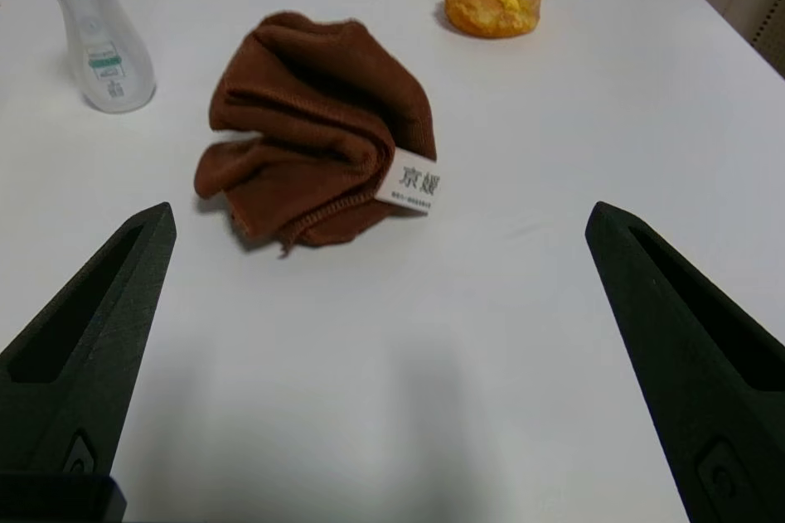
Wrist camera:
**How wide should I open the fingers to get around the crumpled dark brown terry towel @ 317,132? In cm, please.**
Probably around 11.5 cm.

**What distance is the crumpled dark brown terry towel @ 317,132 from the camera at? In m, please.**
0.249 m or so.

